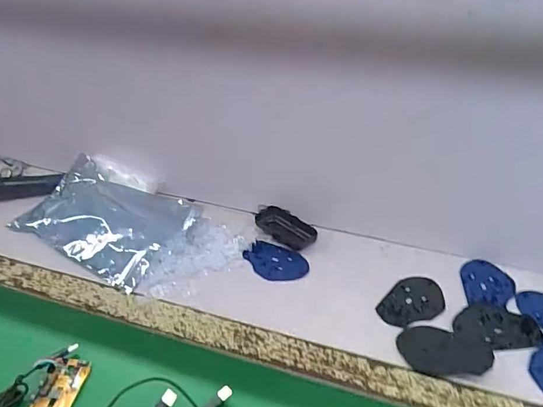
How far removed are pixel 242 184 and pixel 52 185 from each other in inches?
14.75

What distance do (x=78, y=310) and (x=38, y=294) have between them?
8.1cm

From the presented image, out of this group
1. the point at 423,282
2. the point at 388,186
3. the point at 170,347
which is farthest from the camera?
the point at 388,186

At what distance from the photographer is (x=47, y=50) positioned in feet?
3.06

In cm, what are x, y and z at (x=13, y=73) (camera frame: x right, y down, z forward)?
(-55.0, -27.6, 98.3)

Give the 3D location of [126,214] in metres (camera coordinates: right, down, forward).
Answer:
(-0.254, 0.020, 0.790)

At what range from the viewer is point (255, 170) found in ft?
3.10

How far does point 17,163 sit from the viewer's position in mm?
1028

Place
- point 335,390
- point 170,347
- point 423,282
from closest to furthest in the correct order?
point 335,390
point 170,347
point 423,282

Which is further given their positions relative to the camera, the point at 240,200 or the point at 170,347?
the point at 240,200

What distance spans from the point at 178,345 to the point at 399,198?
1.539 ft

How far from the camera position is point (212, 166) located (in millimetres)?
988

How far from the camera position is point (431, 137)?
2.318 feet

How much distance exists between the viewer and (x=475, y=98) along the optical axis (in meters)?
0.62

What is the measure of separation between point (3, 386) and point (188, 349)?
0.22m

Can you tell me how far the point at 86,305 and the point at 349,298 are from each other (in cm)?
37.5

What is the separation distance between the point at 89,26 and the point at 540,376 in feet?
2.94

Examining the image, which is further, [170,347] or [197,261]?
[197,261]

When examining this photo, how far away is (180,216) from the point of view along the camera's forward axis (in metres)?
0.76

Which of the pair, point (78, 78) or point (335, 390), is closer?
point (335, 390)

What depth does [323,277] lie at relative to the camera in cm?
66.3

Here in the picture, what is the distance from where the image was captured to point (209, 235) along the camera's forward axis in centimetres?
74.4

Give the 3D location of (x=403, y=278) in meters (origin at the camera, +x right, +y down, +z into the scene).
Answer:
(0.199, 0.113, 0.656)
